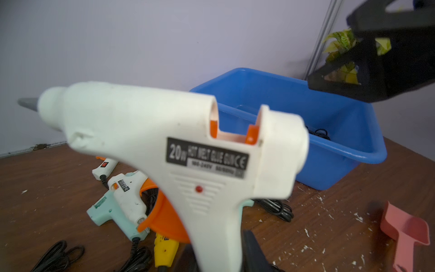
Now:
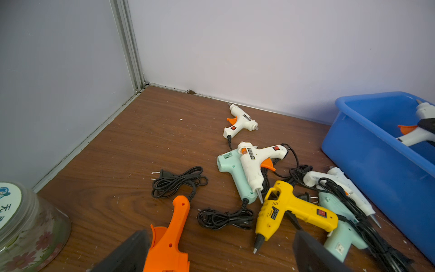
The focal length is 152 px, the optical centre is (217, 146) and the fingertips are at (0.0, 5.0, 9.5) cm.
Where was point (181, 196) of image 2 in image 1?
out of view
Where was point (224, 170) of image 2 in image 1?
[103, 221]
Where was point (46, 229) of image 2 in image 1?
out of view
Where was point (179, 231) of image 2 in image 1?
out of view
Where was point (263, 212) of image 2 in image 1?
[157, 240]
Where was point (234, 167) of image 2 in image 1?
[111, 211]
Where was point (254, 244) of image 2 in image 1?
out of view
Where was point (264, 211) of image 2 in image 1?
[157, 237]
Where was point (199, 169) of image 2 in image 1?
[60, 245]
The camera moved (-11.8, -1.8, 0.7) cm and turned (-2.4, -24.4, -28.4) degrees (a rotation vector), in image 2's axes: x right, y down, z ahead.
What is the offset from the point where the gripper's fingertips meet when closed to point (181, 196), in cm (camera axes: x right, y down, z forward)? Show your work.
In image 1: out of view, so can't triangulate
Depth ≈ 25.5 cm
Right of the camera ≈ -6.1 cm
Down from the camera ≈ 7.8 cm
From the fingertips = (right, down, depth) - fingertips = (-6.1, 7.8, 25.5) - (0.0, 5.0, 9.5) = (-6.1, 2.8, 16.0) cm
Would the fingertips close on that exact spot? no
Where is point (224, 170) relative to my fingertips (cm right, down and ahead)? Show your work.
In image 1: (103, 221)
Lens distortion: small
With the camera's turn undone = (103, 221) rotated by (2.4, 24.4, 28.4) degrees = (168, 163)
Shift in x = 168 - 224 = -56 px
Pixels from centre = 168 - 217 = -49 px
Depth = (focal length × move right - pixels from centre × move ahead) / shift = (152 × (-11.8) - (-49) × 0.7) / (-56) = (-1793.6 - (-34.3)) / (-56) = -1759.3 / (-56) = 31.4 cm
Right of the camera ≈ 1.5 cm
Down from the camera ≈ 4.6 cm
From the fingertips = (right, down, depth) - fingertips = (1.5, 4.6, 31.4) - (0.0, 5.0, 9.5) = (1.5, -0.4, 21.9) cm
Would the fingertips close on that exact spot? no
